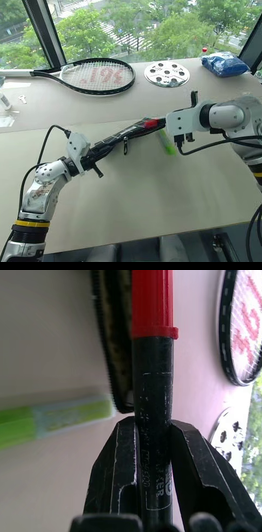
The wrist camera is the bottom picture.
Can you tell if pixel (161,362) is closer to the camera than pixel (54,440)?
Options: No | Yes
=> Yes
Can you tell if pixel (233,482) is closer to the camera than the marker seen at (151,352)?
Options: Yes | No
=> Yes
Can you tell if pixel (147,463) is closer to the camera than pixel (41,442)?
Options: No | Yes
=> Yes
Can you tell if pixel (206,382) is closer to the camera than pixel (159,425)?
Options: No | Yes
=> No
